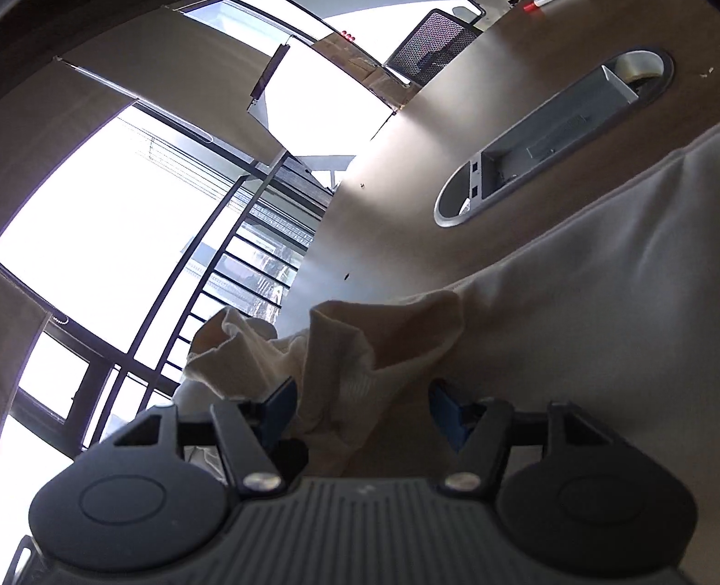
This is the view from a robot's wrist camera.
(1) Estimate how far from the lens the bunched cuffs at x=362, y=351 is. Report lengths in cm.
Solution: around 14.0 cm
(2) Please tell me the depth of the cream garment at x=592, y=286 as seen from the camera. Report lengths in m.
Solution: around 0.112 m
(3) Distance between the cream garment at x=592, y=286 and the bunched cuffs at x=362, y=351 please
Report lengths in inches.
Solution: around 3.9 in
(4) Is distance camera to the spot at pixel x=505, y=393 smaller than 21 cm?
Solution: yes
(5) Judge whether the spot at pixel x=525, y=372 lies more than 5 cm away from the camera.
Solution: yes
